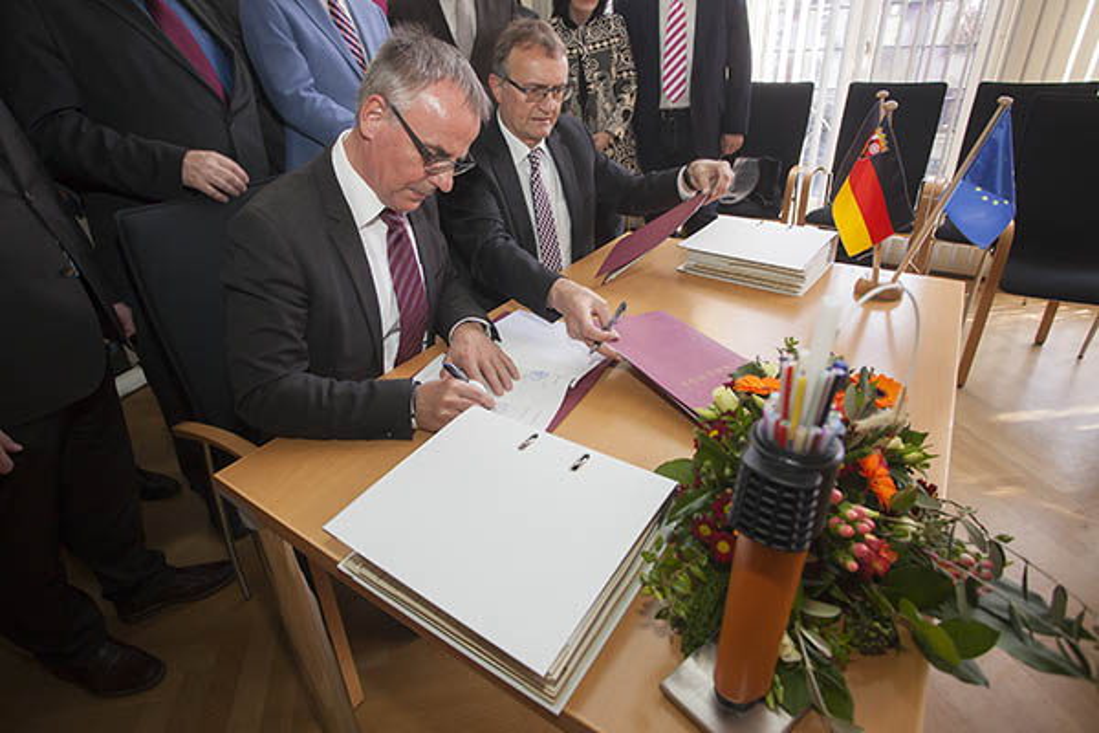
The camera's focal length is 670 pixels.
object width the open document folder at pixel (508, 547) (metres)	0.268
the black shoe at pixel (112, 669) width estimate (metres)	0.125
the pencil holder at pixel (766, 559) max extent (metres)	0.220
